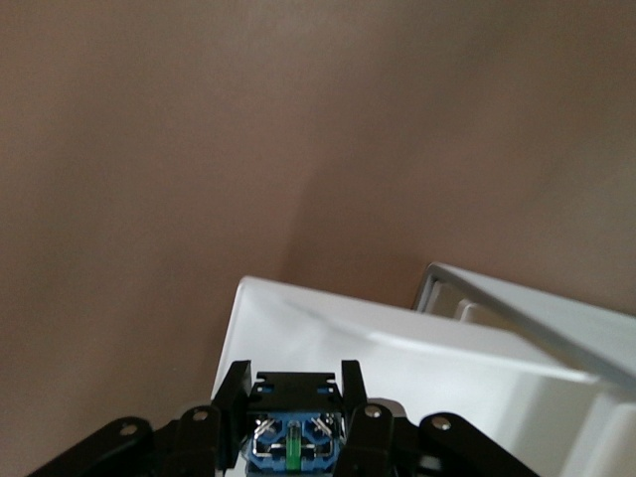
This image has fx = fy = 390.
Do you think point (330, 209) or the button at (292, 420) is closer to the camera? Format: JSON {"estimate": "button at (292, 420)"}
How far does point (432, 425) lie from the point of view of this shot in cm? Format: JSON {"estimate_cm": 10.7}
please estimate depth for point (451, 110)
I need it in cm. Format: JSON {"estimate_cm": 37.4}
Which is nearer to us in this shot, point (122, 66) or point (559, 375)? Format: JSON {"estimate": "point (559, 375)"}
